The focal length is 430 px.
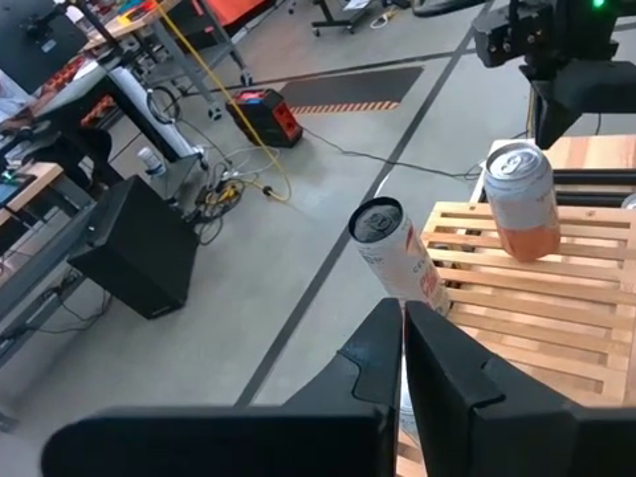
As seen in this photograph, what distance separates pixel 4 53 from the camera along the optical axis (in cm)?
254.2

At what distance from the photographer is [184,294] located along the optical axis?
2516 mm

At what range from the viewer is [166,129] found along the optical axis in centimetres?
338.3

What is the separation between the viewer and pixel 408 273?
399 millimetres

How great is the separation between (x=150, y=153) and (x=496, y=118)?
261.8 cm

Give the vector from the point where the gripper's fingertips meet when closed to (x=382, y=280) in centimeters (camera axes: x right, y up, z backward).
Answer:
(4.1, -2.0, -30.4)

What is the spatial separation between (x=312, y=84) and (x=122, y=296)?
7.644 feet

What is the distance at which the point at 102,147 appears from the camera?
325.2cm

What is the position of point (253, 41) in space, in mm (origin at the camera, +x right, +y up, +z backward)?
(-771, 2402, -5349)

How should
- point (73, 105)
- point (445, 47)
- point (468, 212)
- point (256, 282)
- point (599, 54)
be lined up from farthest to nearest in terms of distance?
point (445, 47)
point (73, 105)
point (256, 282)
point (468, 212)
point (599, 54)

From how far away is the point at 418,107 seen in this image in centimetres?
272.5

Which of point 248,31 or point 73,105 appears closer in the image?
point 73,105

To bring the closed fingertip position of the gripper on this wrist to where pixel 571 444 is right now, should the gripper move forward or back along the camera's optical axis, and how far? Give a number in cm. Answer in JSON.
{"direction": "back", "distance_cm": 7.4}

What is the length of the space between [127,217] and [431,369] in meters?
2.470

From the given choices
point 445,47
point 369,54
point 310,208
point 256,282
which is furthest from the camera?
point 369,54

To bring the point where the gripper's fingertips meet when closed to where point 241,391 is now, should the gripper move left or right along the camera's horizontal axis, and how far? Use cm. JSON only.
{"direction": "left", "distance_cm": 34.3}

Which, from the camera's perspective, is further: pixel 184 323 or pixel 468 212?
pixel 184 323

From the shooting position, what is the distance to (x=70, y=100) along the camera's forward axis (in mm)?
2805

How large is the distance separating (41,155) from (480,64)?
2.773 meters

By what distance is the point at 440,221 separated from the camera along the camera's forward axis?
0.561 meters

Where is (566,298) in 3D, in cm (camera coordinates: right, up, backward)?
(25.2, -6.1, -40.9)

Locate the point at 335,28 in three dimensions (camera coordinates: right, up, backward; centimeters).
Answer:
(19.1, 215.6, -441.2)

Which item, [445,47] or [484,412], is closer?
[484,412]

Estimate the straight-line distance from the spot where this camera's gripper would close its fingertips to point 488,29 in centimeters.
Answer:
30.7

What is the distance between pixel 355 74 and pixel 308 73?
61.7cm

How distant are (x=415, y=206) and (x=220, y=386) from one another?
1246 millimetres

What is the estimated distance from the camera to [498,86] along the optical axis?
2462mm
